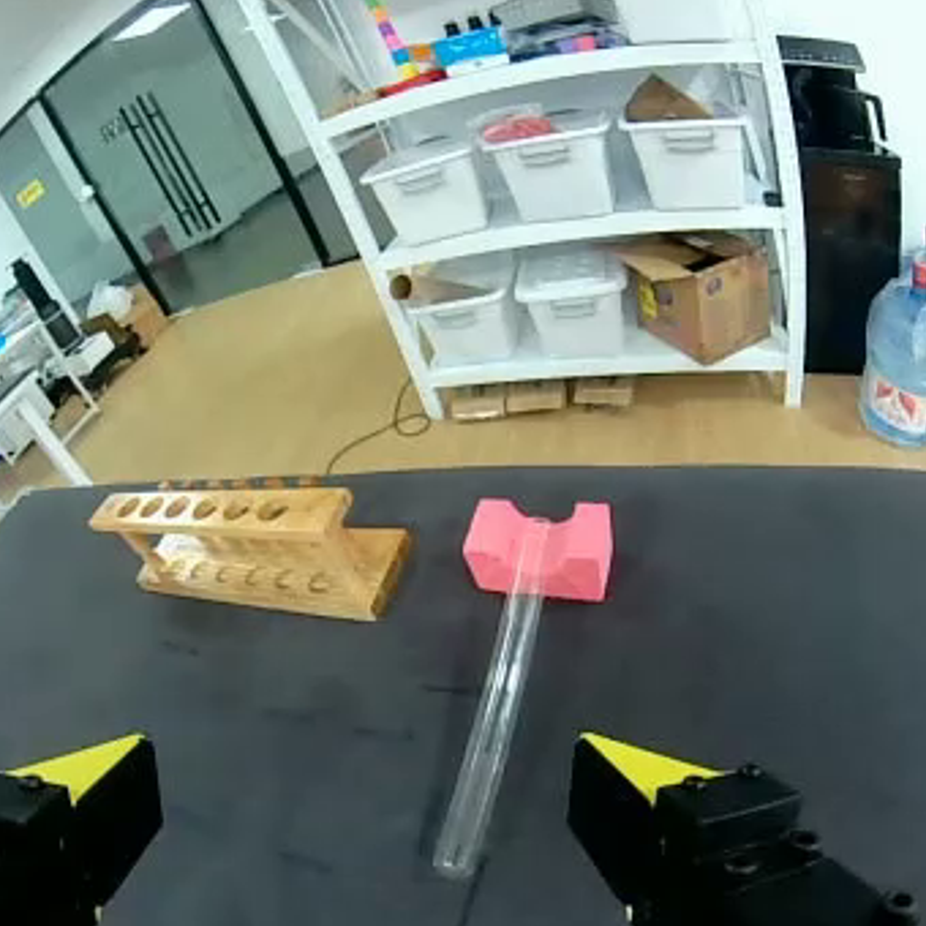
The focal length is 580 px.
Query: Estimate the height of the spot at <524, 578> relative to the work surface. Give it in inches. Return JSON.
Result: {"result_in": 0.9}
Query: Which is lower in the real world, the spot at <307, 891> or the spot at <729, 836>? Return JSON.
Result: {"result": "spot at <307, 891>"}
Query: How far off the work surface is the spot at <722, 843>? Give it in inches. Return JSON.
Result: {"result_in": 7.7}
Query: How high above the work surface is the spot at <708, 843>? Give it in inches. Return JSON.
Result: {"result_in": 7.8}
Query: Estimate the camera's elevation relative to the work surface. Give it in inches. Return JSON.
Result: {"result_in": 10.9}
